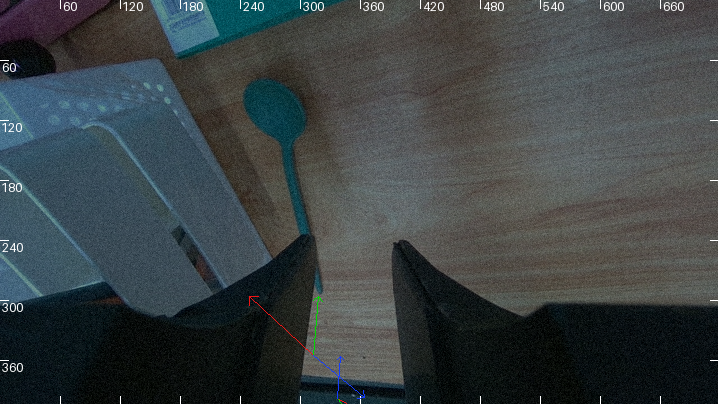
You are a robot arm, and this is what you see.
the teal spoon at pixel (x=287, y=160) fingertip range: 11.9 centimetres
